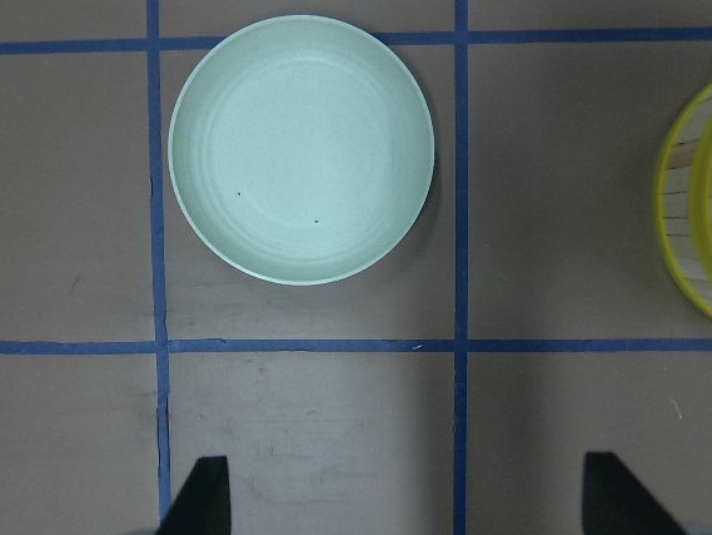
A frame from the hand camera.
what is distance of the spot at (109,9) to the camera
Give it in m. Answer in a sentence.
Seen from the camera, the spot at (109,9) lies at a depth of 0.454 m.
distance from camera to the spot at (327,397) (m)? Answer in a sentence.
The camera sees the spot at (327,397) at a depth of 0.471 m.
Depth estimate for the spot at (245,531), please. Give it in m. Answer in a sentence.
The distance from the camera to the spot at (245,531) is 0.483 m.
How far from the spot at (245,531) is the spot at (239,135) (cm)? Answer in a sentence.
From the spot at (239,135) to the spot at (245,531) it is 32.3 cm.
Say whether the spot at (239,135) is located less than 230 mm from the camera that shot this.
No.
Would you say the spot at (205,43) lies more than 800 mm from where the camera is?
No.
